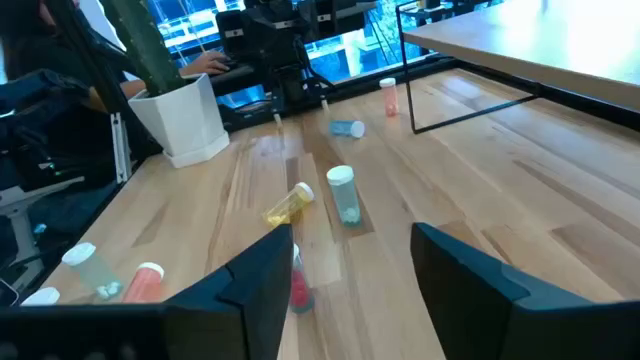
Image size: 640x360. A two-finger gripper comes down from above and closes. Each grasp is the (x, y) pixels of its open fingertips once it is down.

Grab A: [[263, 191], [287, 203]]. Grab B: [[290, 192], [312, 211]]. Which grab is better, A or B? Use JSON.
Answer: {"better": "B", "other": "finger_hits_object"}

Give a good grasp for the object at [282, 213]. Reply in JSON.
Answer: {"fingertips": [[260, 224], [315, 192]]}

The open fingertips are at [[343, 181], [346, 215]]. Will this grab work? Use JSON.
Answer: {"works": true}

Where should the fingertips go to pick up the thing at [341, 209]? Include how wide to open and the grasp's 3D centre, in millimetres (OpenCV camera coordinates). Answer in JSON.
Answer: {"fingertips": [[324, 202], [368, 191]], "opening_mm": 46, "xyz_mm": [20, 18, 336]}

